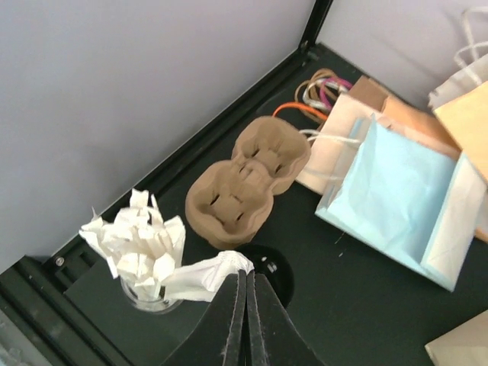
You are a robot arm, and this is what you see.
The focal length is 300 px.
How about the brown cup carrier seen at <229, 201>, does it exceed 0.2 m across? no
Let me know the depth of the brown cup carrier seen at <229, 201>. Roughly 0.441 m from the viewpoint.
